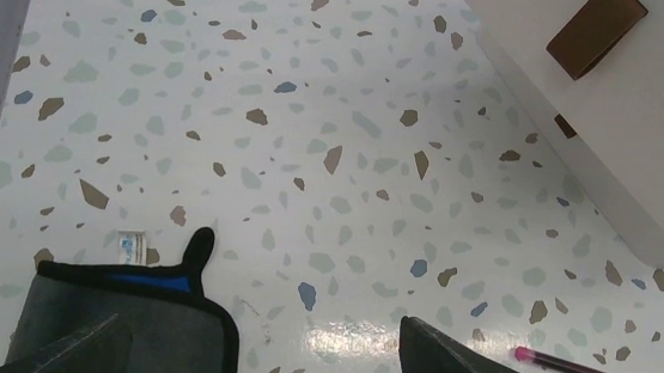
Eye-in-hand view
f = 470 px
Input: Which do the jaws come closer to, the pink pen at (524, 354) or the brown handle at (611, 11)?
Output: the brown handle
